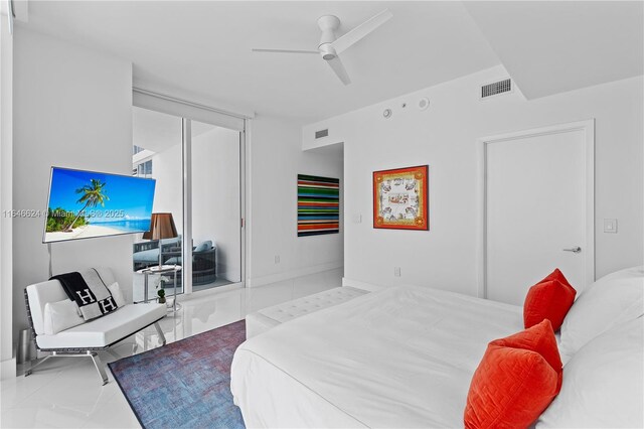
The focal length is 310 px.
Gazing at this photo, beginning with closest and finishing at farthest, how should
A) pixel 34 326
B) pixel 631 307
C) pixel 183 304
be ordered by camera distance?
1. pixel 631 307
2. pixel 34 326
3. pixel 183 304

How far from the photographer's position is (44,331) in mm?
2287

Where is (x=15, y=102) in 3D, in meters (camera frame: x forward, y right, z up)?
(2.66, -2.66, 0.97)

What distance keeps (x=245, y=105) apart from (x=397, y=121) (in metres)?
2.29

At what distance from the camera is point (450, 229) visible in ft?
12.6

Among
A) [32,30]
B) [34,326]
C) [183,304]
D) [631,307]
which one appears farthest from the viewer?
[183,304]

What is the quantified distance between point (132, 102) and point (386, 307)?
3.60m

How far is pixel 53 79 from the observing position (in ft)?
9.42

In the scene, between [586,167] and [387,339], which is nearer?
[387,339]

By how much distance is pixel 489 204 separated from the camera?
3.58 m

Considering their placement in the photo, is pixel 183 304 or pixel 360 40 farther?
pixel 183 304

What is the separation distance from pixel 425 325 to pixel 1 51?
137 inches

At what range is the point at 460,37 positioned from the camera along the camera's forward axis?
285 cm

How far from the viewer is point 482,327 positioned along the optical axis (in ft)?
5.86

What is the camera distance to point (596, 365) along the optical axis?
856mm

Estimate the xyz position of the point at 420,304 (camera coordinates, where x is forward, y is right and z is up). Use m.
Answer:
(2.20, 0.70, -0.64)

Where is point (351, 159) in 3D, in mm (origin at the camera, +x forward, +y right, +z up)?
(4992, 483, 892)

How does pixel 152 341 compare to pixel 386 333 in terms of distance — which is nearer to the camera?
pixel 386 333

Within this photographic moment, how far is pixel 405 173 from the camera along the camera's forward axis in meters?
4.29

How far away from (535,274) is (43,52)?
17.3 feet

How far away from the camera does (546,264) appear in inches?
125

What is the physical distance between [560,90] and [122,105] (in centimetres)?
445

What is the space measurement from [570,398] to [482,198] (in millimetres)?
3021
